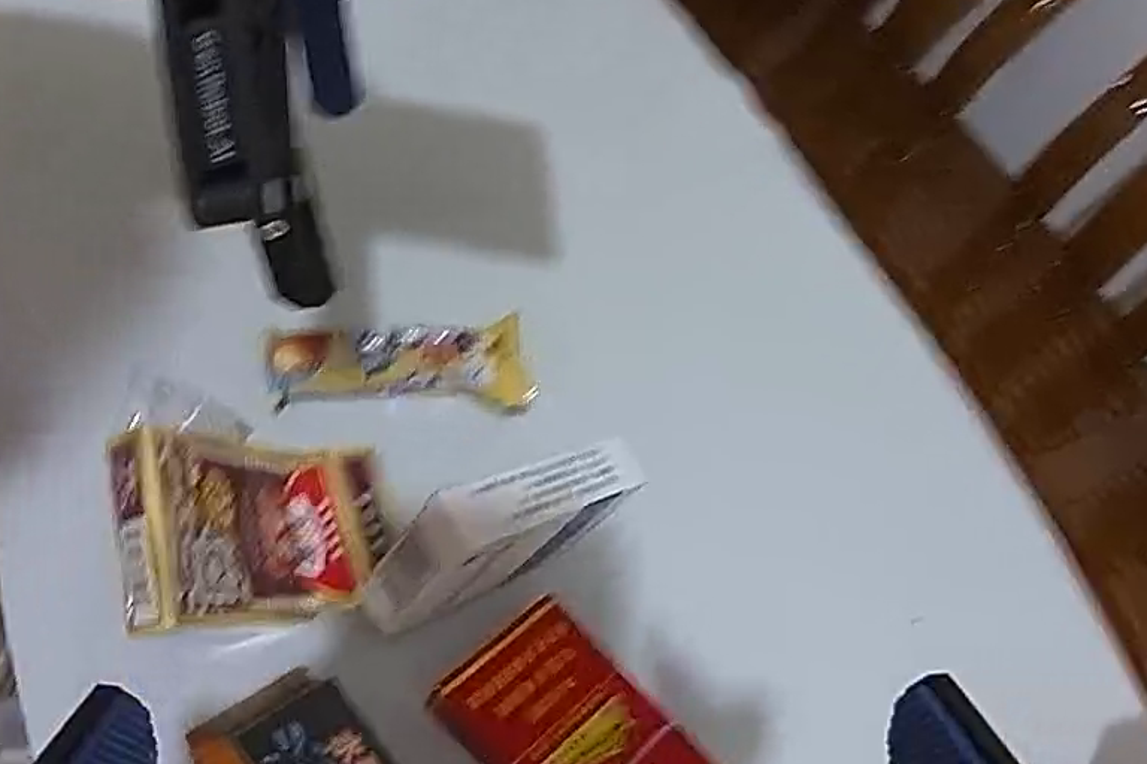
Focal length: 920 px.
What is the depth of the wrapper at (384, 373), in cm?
37.5
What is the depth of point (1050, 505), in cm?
82.6
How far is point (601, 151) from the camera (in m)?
0.495
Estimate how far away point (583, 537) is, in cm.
35.3
